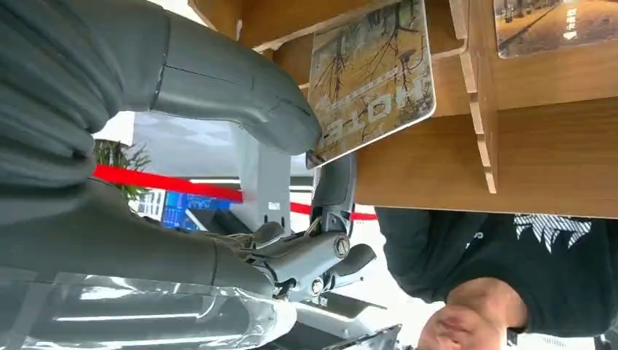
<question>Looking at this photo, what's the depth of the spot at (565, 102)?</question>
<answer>169 mm.</answer>
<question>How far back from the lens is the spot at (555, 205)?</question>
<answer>164 mm.</answer>
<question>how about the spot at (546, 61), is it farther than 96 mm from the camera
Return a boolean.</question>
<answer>True</answer>
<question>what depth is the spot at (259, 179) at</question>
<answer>1235 mm.</answer>
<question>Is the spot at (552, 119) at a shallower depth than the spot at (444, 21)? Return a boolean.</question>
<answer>False</answer>
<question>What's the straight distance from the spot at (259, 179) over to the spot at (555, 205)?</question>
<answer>1120 mm.</answer>
